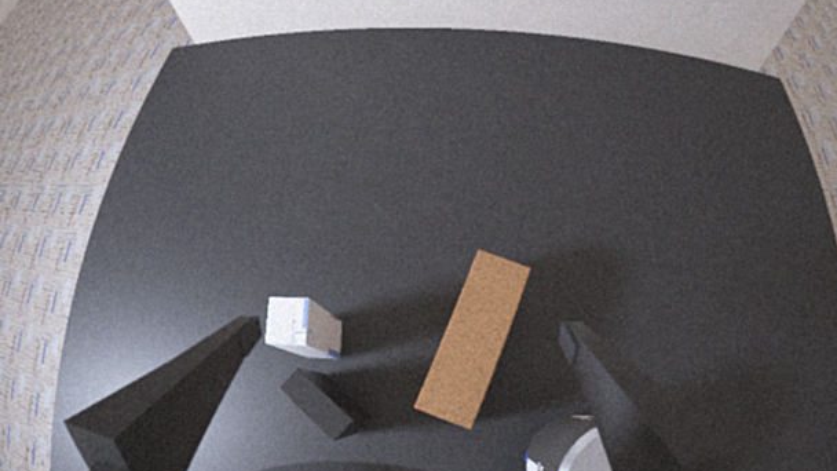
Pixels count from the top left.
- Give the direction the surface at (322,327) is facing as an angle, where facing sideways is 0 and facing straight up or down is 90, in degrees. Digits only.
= 0
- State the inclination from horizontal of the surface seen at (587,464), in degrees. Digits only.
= 0
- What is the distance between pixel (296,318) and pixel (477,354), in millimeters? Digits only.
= 117
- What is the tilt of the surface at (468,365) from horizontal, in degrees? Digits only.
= 0
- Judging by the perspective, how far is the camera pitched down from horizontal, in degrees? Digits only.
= 68
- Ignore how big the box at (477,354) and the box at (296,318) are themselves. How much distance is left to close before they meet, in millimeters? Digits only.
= 75
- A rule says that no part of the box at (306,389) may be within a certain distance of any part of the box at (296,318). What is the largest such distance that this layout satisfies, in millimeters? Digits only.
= 13
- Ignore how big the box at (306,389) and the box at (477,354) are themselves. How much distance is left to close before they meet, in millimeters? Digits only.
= 40
